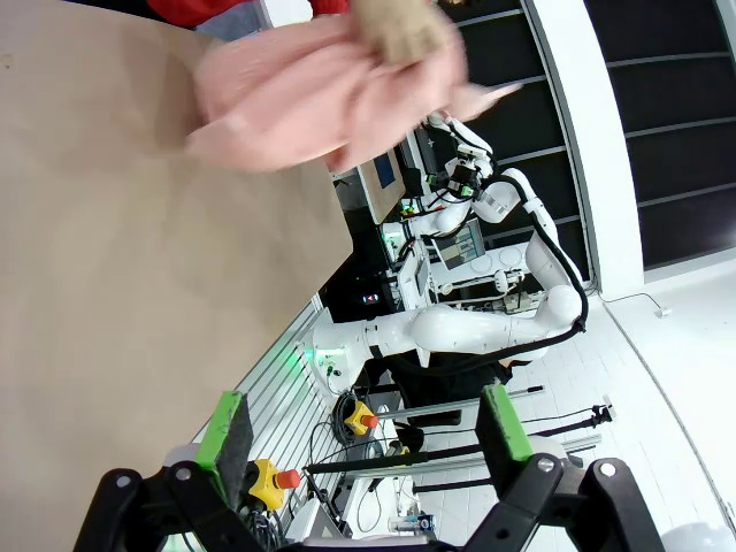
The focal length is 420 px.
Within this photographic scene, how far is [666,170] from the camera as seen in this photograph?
3.908 metres

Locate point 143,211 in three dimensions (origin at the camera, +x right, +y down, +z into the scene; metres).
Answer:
(-0.282, -0.090, 0.468)

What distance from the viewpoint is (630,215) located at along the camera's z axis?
413.8 centimetres

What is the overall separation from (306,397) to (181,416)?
2.008ft

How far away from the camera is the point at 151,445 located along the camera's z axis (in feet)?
1.304

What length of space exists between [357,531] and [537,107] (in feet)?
15.282

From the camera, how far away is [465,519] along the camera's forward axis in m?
2.578

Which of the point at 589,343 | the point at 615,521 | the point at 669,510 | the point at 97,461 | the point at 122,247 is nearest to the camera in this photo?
the point at 615,521

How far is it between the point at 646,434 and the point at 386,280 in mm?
2379

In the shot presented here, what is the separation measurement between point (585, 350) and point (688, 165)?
263.1 centimetres

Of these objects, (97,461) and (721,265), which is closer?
(97,461)

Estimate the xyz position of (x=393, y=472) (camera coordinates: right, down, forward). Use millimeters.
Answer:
(72, 514, 1053)

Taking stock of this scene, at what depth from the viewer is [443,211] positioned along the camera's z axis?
2.092 meters

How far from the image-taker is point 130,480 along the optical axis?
4.63 inches

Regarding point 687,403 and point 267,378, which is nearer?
point 267,378

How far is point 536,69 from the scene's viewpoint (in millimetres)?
4057

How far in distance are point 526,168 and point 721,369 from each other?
3.107 meters

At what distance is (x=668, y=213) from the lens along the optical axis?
4.102 meters

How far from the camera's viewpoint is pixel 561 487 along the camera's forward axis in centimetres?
12.1

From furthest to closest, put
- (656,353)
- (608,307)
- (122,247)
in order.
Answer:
(608,307) > (656,353) > (122,247)

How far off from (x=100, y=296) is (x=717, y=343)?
14.707 ft

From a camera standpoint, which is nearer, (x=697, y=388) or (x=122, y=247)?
(x=122, y=247)

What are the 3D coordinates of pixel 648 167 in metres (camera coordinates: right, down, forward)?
(3.270, -1.343, 3.959)
